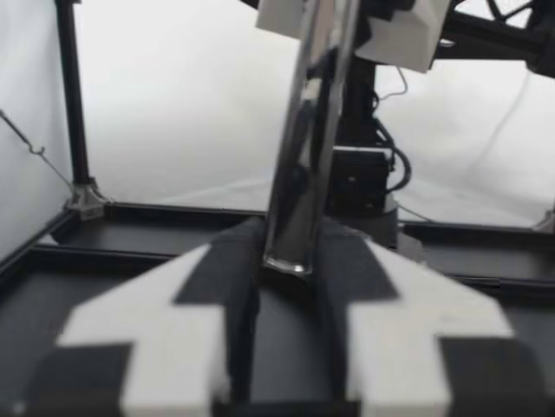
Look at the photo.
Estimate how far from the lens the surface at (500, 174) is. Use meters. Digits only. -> 0.948
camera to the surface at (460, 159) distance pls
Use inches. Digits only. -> 37.7
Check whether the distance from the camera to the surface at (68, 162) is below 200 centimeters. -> Yes
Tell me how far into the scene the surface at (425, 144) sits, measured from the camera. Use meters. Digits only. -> 0.961
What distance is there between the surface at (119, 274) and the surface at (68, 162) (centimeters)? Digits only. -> 26.8
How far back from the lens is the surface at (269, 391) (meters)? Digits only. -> 0.505
